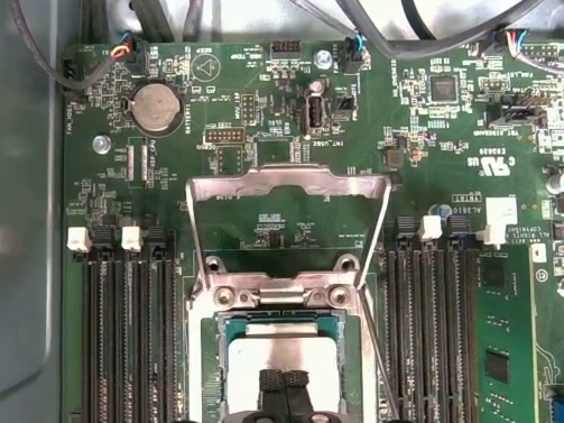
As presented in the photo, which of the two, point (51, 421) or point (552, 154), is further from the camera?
point (552, 154)

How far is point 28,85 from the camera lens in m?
0.160

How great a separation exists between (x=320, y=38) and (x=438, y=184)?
0.085 m

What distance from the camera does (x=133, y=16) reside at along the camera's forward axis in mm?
203

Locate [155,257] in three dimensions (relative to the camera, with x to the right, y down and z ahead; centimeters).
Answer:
(-5.1, 1.8, 17.5)

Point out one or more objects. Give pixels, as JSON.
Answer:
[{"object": "cpu cover", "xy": [289, 181]}]

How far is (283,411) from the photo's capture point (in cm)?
12.5

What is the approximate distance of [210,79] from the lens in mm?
189

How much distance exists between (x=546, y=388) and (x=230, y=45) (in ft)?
0.643

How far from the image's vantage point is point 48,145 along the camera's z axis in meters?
0.175

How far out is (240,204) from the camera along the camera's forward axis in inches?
7.30

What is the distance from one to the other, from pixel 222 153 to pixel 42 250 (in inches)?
3.20

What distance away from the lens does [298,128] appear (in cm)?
19.0

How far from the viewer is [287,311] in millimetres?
179

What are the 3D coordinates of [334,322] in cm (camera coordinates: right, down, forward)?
(2.1, 4.4, 17.8)

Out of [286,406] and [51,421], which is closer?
[286,406]

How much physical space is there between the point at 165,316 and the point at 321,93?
0.110 meters

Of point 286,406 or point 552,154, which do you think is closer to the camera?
point 286,406
